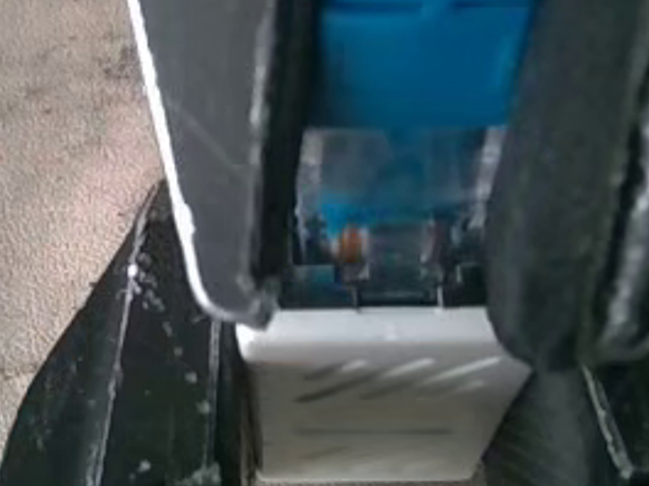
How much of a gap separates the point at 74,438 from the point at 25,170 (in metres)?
0.038

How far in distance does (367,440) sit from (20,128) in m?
0.049

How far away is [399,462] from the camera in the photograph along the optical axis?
3.23 inches

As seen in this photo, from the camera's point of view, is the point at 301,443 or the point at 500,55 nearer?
the point at 500,55

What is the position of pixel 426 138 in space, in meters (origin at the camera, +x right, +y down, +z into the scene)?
(0.006, -0.007, 0.063)

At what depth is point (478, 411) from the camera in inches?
3.30

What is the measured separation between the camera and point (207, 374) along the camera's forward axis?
2.84 inches

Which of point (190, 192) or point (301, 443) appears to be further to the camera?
point (301, 443)

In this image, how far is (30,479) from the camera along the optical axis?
0.067m

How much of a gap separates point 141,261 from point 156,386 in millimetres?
19

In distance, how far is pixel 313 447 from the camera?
8.2 centimetres

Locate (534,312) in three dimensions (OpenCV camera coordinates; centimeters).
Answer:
(1.3, 0.4, 6.2)

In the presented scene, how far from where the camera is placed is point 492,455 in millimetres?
83

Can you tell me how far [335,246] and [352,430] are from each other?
0.021m

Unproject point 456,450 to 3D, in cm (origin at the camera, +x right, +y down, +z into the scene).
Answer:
(1.1, 1.7, 8.2)

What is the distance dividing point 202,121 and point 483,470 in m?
0.043

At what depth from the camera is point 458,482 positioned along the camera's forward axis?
83mm

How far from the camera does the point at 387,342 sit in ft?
0.239

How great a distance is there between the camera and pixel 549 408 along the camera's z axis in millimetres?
78

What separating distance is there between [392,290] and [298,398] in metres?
0.014
